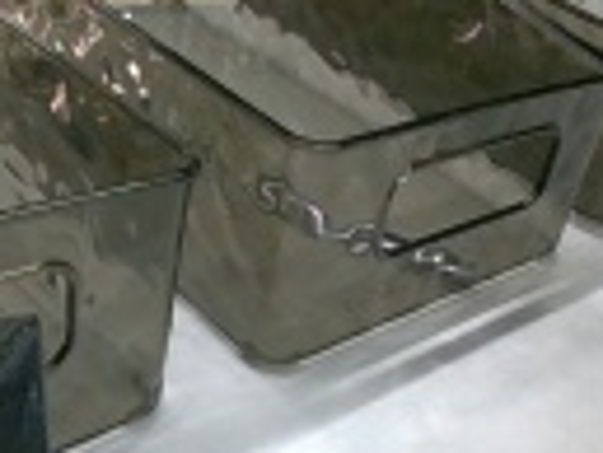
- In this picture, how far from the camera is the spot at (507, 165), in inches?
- It's 13.7 in away.
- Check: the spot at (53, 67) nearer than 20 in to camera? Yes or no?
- yes
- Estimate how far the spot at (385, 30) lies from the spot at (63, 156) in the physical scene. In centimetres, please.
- Just about 19.5 cm.
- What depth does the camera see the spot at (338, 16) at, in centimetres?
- Roughly 45.2 cm from the viewpoint.
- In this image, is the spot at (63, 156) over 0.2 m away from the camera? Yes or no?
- yes
